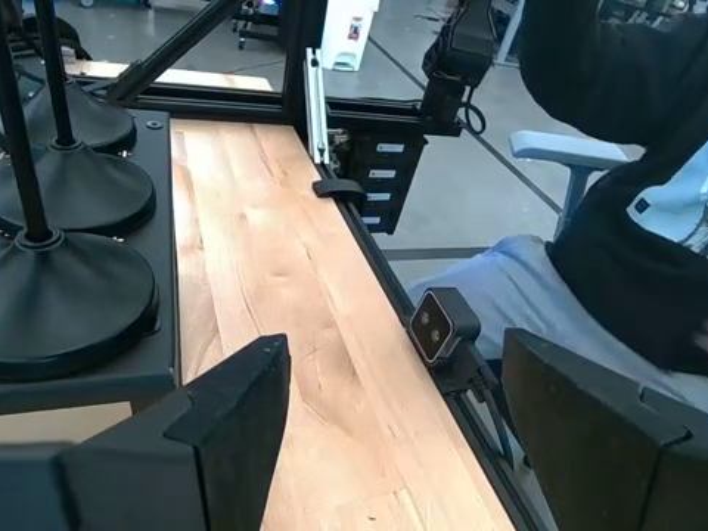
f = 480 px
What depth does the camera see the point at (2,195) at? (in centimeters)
Roughly 19.7 cm from the viewpoint.
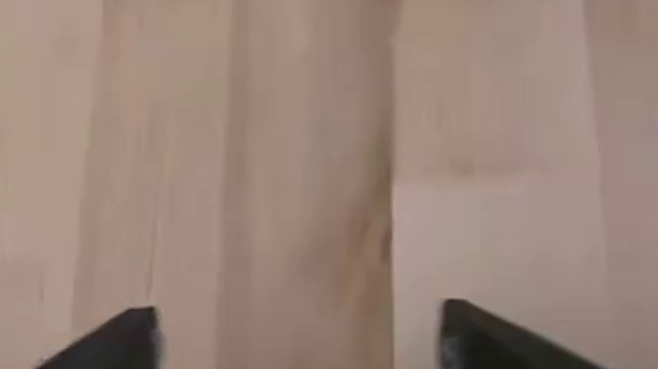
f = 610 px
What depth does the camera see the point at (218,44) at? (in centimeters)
Roughly 17.9 cm from the viewpoint.
